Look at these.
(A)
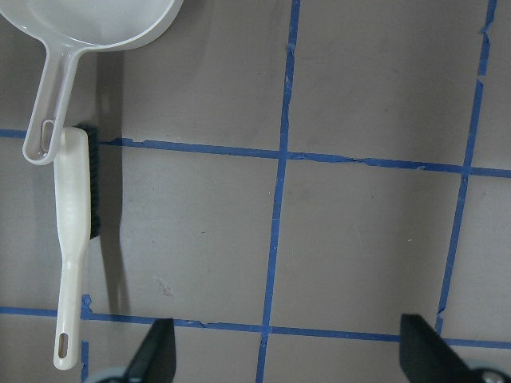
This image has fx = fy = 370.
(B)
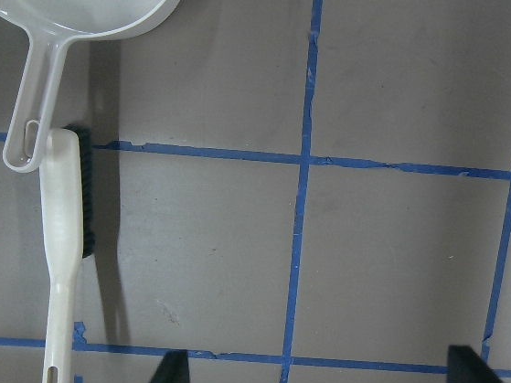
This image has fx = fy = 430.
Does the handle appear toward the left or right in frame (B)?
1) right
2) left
2

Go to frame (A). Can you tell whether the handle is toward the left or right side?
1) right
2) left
2

